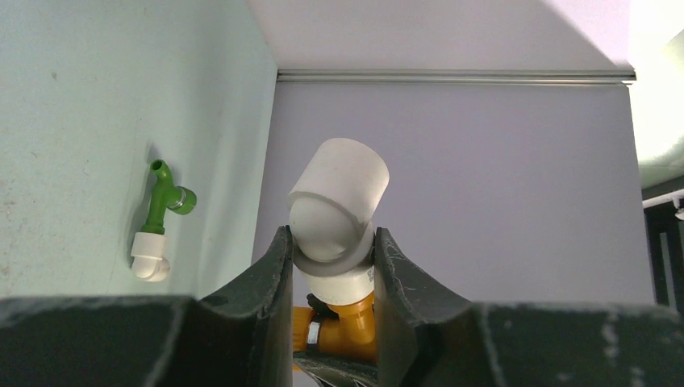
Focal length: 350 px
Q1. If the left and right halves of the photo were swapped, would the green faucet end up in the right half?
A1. yes

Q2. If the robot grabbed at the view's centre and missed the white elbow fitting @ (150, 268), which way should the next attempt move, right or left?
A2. left

